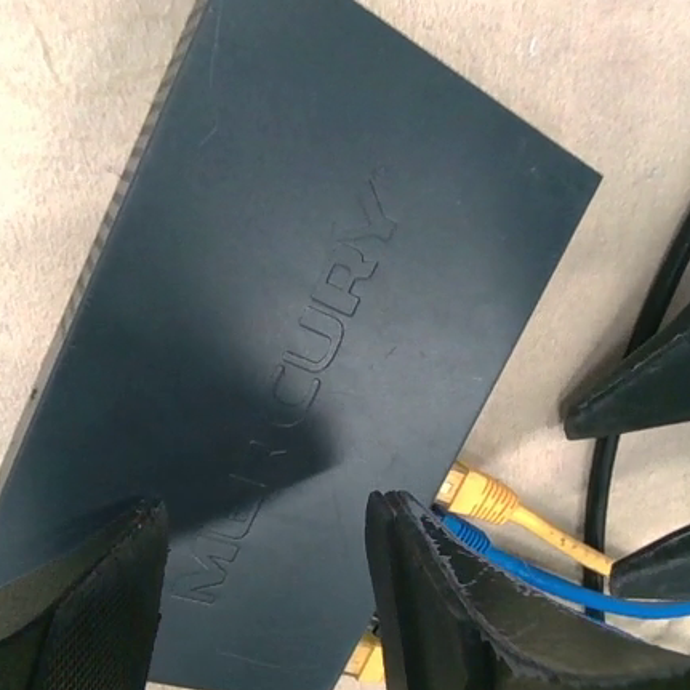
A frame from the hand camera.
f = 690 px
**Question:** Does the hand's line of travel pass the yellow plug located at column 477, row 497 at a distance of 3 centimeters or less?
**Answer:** no

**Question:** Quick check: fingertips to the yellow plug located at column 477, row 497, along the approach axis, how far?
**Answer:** approximately 2.5 centimeters

